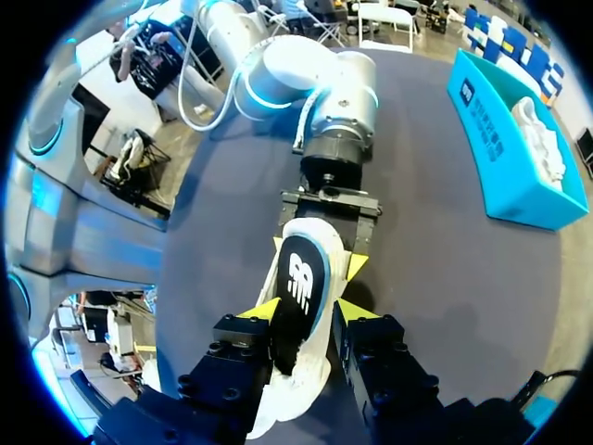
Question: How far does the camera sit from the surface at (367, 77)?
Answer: About 23.3cm

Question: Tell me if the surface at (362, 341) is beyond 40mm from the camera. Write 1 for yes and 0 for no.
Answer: 1

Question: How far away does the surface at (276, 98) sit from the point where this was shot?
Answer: About 25.7cm

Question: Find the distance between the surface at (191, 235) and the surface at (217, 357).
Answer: About 34.0cm

